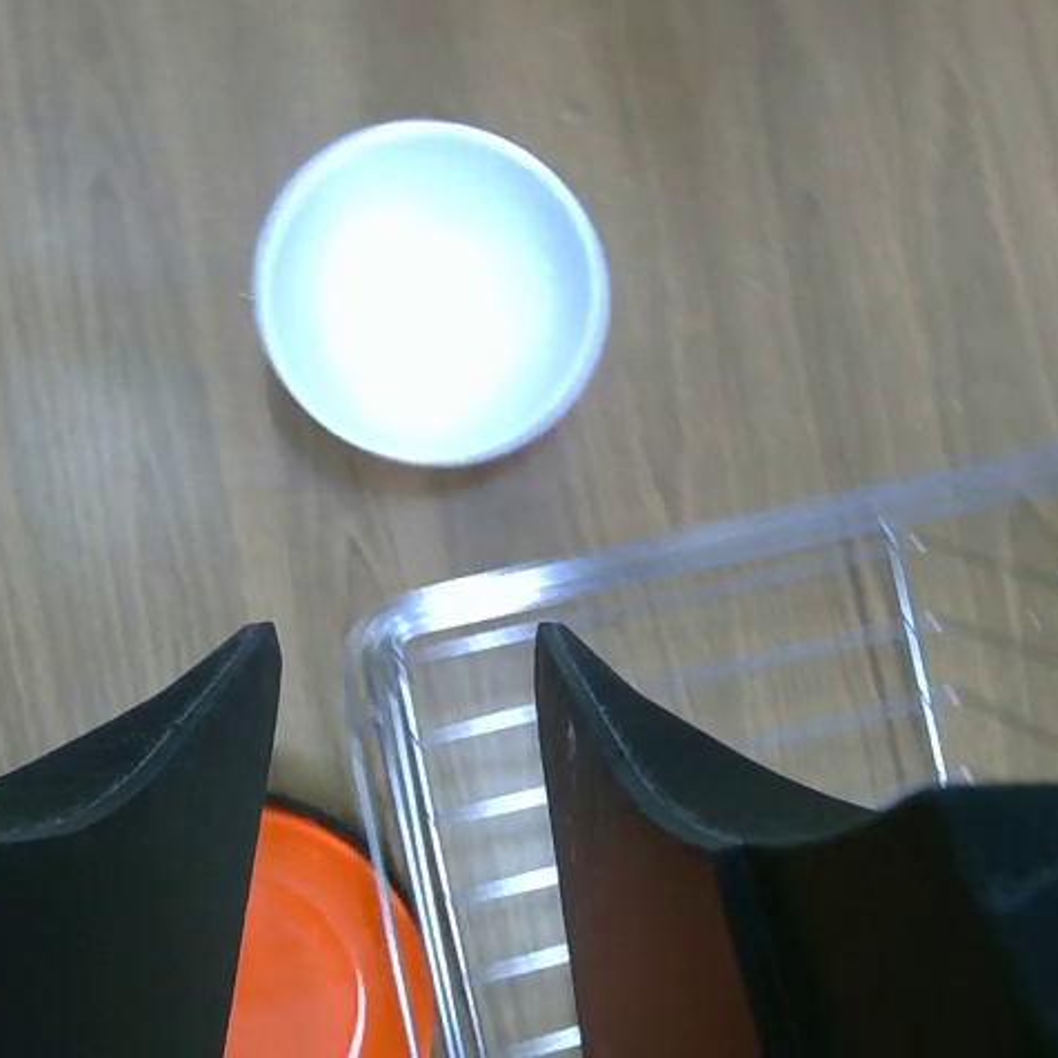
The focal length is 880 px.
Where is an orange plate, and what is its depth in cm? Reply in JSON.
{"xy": [316, 996], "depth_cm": 31.4}
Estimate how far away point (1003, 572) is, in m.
0.363
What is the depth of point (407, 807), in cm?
34.0
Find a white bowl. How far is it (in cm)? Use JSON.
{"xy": [430, 292], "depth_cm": 34.2}
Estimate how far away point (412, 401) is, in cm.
34.5
